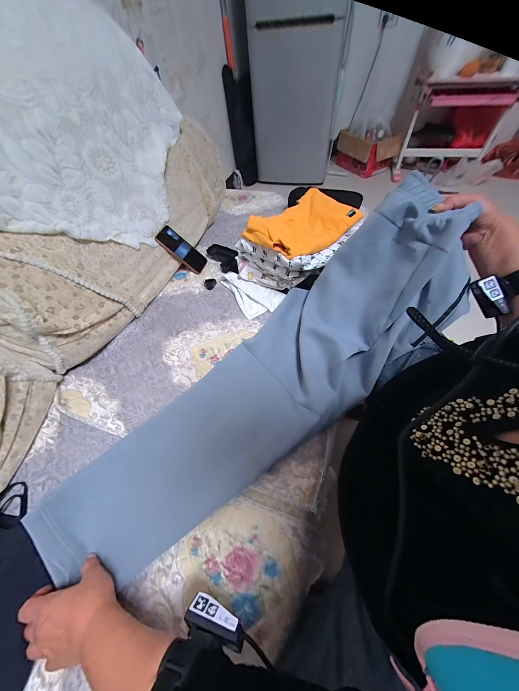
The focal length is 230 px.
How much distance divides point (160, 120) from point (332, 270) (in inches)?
25.37

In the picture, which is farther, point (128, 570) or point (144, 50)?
point (144, 50)

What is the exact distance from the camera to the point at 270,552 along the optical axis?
0.37m

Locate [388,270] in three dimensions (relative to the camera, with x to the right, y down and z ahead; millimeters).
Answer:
(256, -149, 462)

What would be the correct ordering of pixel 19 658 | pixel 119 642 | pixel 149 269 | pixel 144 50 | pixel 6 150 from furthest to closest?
pixel 144 50
pixel 149 269
pixel 6 150
pixel 19 658
pixel 119 642

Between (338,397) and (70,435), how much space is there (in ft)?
1.85

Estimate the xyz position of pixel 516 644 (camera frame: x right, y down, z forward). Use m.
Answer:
(0.127, 0.148, 0.115)

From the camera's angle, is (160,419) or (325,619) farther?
(160,419)

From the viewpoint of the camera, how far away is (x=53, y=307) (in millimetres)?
476

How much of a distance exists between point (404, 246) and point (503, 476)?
1.344 ft

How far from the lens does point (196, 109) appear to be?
3.673 feet

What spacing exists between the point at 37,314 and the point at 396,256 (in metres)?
0.70

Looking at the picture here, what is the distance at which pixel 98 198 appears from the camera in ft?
1.75

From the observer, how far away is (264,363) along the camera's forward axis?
506mm

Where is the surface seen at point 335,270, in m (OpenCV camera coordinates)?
(0.170, -0.167, 0.518)

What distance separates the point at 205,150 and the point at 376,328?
78.5 cm

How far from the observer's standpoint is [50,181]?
458 mm

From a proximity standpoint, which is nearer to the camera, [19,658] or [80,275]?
[19,658]

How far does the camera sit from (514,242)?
38.1 centimetres

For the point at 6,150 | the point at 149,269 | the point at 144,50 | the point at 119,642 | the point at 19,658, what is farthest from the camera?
the point at 144,50

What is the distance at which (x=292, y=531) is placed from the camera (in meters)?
0.39

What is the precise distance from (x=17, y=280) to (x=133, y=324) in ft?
0.78

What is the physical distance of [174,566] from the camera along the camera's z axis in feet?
1.20
